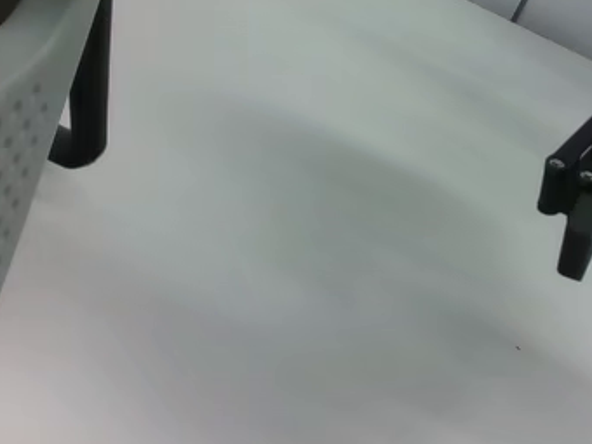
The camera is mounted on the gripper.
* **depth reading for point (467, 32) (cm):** 77.3
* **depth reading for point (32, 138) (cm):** 26.1
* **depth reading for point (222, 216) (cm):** 46.8
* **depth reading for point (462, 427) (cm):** 41.5
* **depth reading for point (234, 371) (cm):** 39.2
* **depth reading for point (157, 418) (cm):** 36.0
